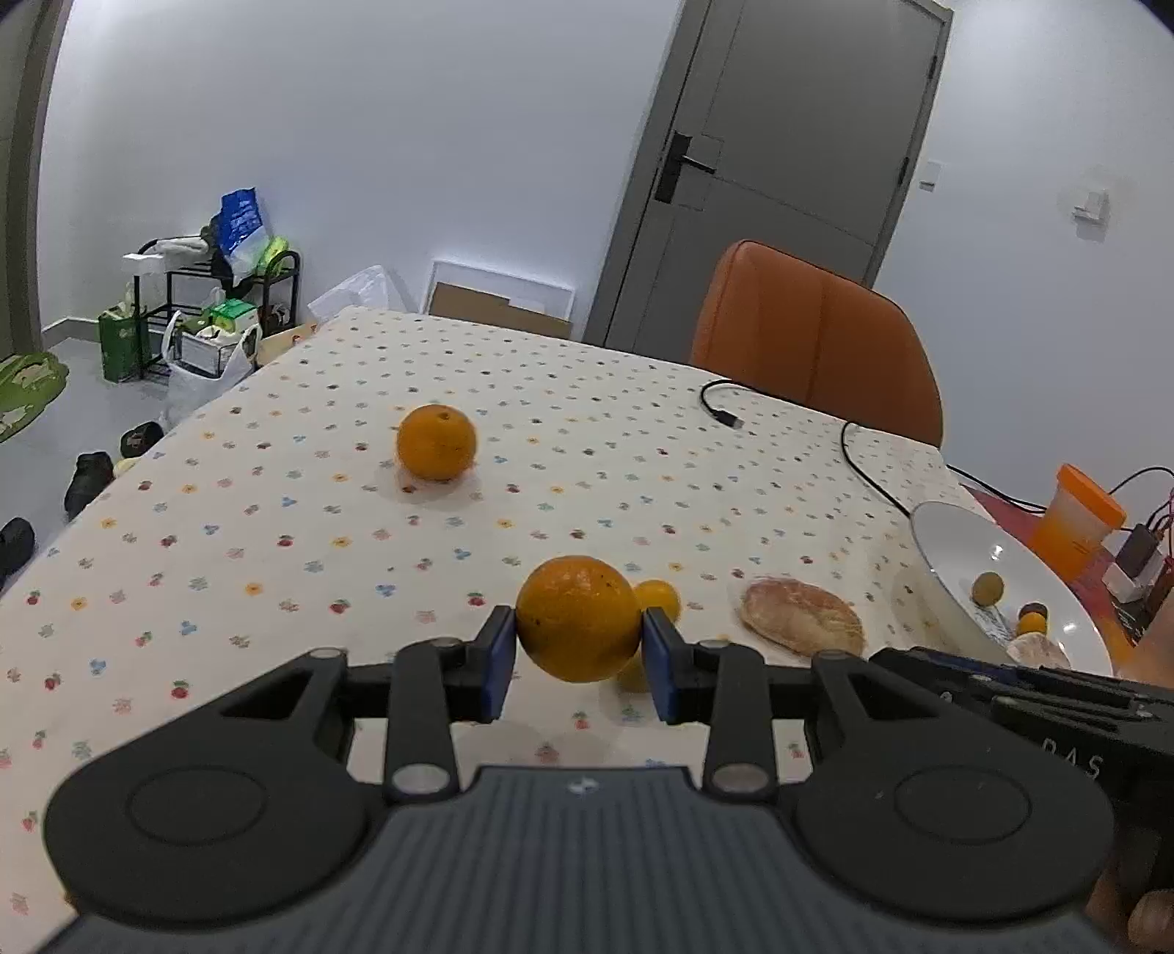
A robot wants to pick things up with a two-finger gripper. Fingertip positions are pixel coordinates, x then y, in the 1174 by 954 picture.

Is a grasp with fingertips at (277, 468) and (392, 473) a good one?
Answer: No

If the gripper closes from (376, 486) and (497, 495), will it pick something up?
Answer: No

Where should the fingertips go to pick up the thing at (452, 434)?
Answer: [[379, 457], [489, 465]]

